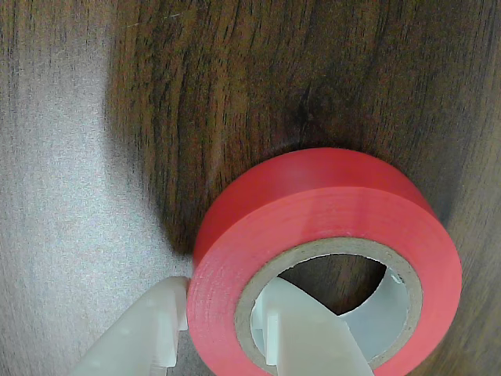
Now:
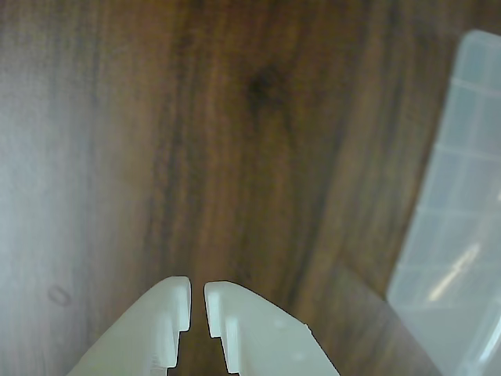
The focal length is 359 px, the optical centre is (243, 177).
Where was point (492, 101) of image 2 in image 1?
out of view
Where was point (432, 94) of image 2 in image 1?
out of view
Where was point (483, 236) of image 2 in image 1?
out of view
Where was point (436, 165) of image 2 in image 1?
out of view
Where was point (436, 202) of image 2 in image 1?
out of view
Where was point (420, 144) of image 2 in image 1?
out of view
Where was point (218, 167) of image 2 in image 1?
hidden
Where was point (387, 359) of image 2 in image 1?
out of view
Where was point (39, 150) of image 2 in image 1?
out of view
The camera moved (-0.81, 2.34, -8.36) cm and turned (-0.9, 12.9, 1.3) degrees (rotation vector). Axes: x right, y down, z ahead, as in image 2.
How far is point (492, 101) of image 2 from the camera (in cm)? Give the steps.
Match in image 1: out of view, so can't triangulate
Depth ≈ 21.8 cm
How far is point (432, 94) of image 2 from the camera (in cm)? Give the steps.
Match in image 1: out of view, so can't triangulate
Depth ≈ 20.0 cm
